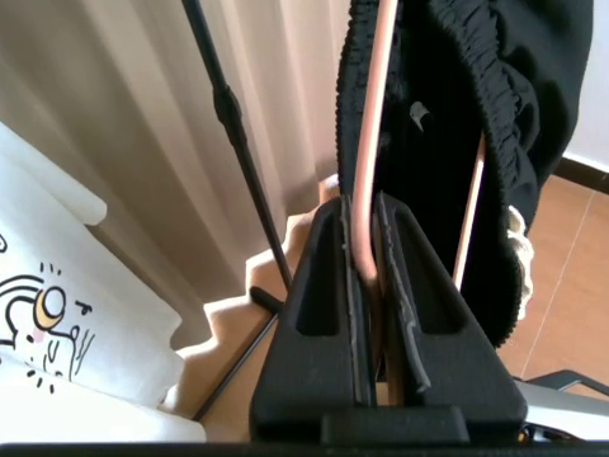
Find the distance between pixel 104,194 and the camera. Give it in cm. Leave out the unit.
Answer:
80.6
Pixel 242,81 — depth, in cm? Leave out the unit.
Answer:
88.7
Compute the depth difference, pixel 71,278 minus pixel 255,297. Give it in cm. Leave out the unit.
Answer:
-71.4
